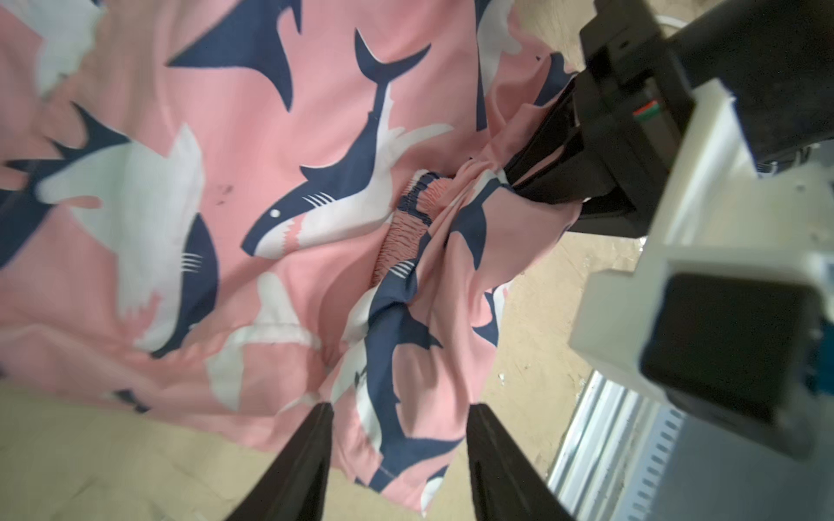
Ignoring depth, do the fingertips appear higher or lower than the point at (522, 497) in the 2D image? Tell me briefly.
The fingertips are higher in the 2D image.
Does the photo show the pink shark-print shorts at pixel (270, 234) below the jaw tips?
No.
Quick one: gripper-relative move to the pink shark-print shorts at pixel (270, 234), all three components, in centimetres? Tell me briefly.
Estimate: 7.4 centimetres left, 2.5 centimetres up and 8.4 centimetres forward.
